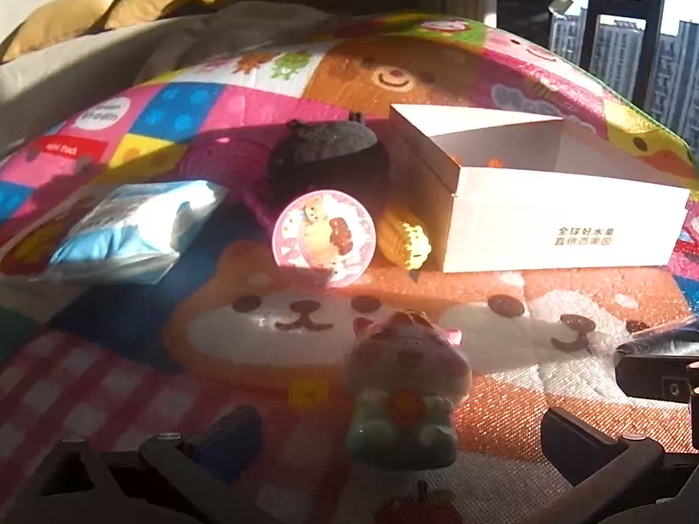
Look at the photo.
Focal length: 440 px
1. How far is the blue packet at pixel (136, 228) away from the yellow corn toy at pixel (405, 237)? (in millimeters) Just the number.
153
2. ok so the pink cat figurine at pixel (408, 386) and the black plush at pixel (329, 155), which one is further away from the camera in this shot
black plush
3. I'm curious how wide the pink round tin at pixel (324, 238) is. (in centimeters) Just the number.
5.5
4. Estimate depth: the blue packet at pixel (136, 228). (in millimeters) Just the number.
203
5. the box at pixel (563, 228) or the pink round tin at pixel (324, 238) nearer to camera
pink round tin
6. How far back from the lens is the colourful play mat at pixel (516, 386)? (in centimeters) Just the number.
19.4
